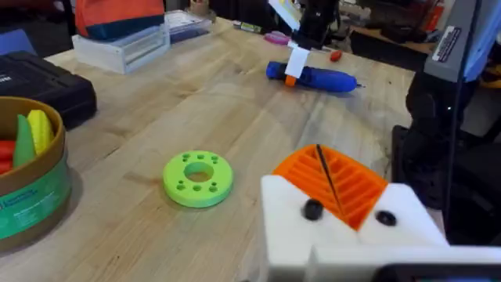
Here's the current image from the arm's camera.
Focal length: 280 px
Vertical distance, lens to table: 27.9 cm.
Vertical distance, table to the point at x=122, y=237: 0.0 cm.
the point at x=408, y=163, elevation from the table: 1.8 cm.
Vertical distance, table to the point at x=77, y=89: 5.7 cm.
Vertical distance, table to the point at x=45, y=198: 5.1 cm.
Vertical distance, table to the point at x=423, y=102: 11.4 cm.
